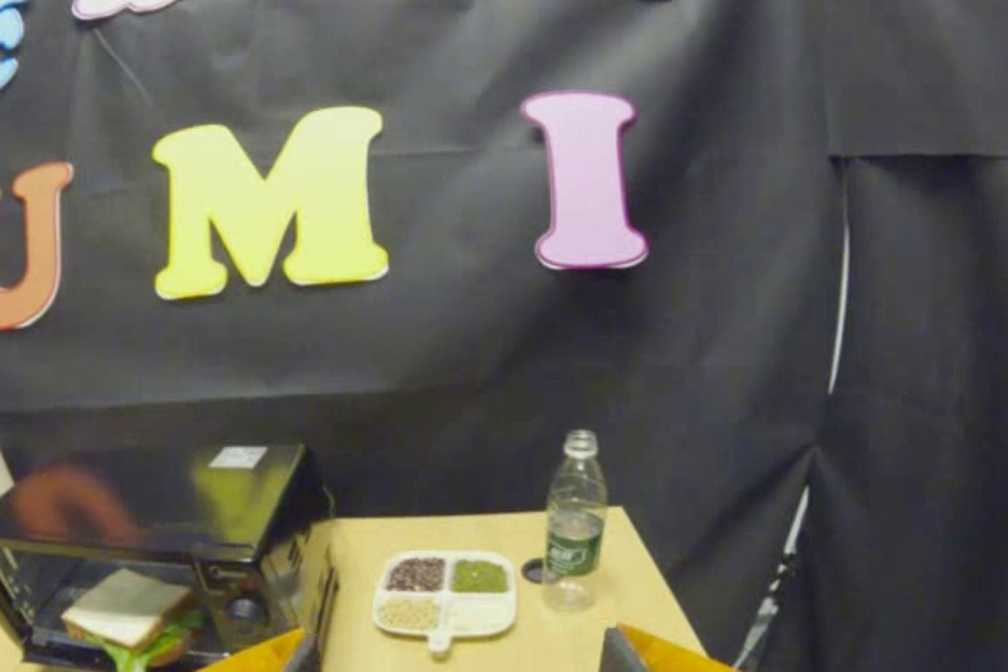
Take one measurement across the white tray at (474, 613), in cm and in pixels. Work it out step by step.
True size ≈ 15.8 cm
Opposite edges: (375, 594), (516, 594)
Apparent size = 516 - 375 = 141 px
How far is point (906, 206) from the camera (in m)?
0.540
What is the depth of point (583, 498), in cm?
55.1
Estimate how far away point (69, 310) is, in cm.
70.4
